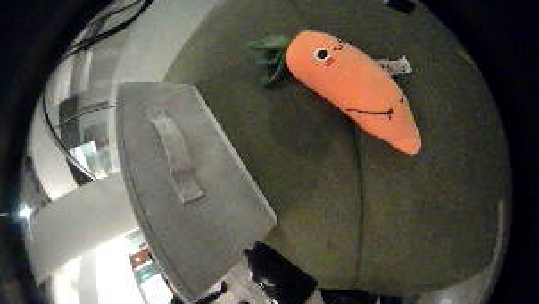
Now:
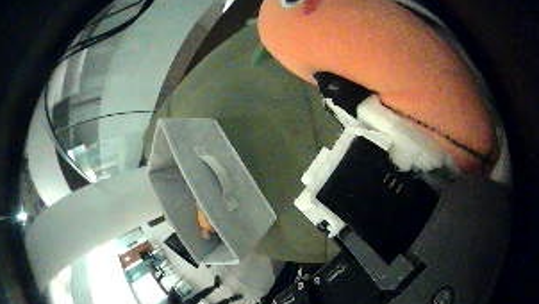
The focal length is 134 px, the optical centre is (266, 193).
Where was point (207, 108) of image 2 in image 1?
[191, 78]
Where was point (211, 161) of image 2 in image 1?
[163, 123]
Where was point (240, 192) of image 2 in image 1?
[209, 174]
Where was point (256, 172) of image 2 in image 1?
[245, 146]
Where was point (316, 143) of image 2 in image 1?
hidden
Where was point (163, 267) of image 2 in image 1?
hidden
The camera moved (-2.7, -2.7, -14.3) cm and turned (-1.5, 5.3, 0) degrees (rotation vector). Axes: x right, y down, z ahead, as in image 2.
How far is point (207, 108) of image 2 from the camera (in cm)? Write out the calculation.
Same point in image 1: (191, 78)
Lens distortion: too large to triangulate
Depth ≈ 35.7 cm
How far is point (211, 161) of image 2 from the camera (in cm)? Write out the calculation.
Same point in image 1: (163, 123)
Lens distortion: too large to triangulate
Depth ≈ 25.3 cm
